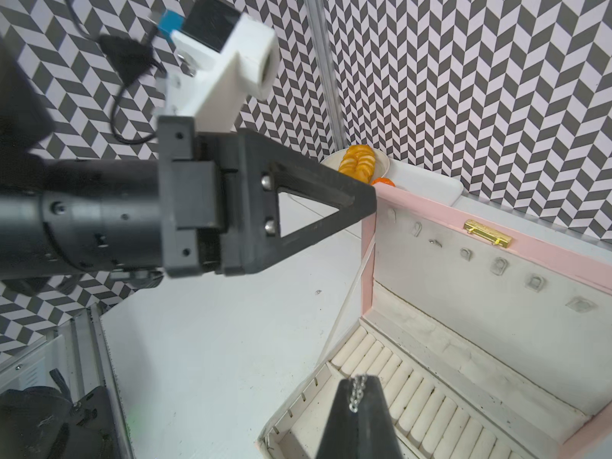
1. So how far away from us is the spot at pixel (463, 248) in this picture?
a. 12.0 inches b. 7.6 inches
b.
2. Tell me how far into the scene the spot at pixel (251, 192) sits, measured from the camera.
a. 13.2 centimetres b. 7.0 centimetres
a.
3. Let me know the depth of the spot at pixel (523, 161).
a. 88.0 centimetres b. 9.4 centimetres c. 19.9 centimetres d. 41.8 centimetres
d.
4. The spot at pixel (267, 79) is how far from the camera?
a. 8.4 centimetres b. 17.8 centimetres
b.
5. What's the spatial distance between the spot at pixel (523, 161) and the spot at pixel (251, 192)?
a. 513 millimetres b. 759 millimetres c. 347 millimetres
a.
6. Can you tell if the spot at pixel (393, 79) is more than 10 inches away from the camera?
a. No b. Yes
b.
